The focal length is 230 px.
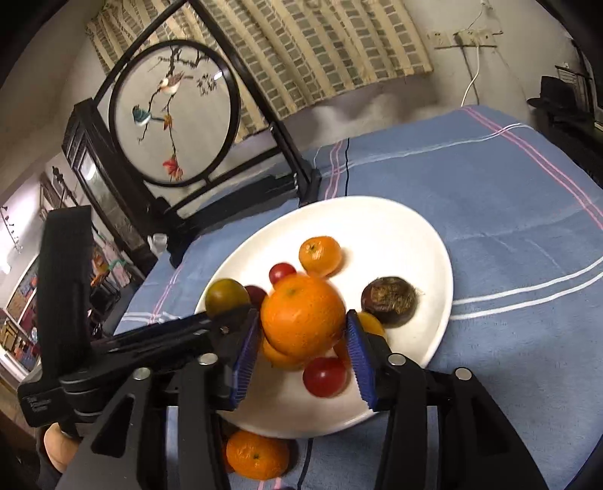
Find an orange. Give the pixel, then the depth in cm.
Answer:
(303,315), 9.9 cm

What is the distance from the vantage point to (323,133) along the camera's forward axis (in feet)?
3.060

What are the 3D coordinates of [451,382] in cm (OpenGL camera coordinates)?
(5.2, -4.4, -6.0)

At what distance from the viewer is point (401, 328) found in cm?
15.3

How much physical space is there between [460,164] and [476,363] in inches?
10.92

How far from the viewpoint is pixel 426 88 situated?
668mm

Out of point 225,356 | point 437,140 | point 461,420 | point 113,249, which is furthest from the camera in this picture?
point 113,249

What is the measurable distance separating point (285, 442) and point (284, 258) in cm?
20.4

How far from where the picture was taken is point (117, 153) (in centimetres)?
34.7

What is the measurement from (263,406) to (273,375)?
3.0cm

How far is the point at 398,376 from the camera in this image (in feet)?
0.222

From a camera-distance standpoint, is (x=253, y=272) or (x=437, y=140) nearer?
(x=253, y=272)

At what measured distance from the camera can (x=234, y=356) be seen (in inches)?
3.15

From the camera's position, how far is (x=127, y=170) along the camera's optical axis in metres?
0.378

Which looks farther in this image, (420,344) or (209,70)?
(209,70)

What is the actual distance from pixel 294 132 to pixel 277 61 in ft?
1.162

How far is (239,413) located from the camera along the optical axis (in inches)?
5.38

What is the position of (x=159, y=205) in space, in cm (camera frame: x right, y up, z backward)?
(-33.5, 11.9, -45.8)
